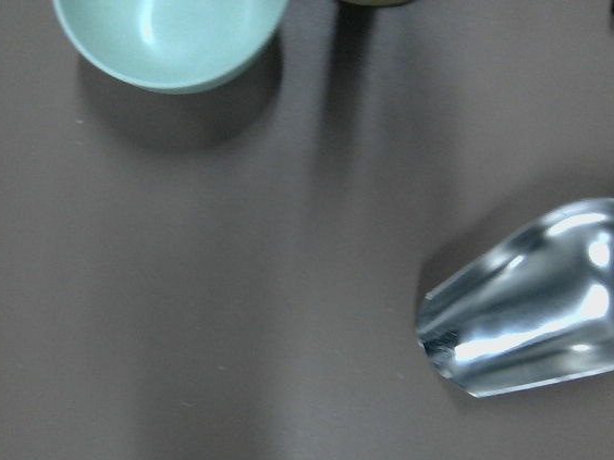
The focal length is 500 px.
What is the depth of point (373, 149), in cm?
32.1
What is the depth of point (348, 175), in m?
0.321
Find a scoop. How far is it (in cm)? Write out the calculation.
Pixel: (537, 314)
Opposite edges: (516, 231), (549, 383)
Size in pixels = sqrt((549 - 516)**2 + (383 - 231)**2) = 156 px
True size ~ 9.5 cm
Depth = focal length * true size / size in pixels = 500 * 9.5 / 156 = 30.4 cm
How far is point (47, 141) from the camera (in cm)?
32.6
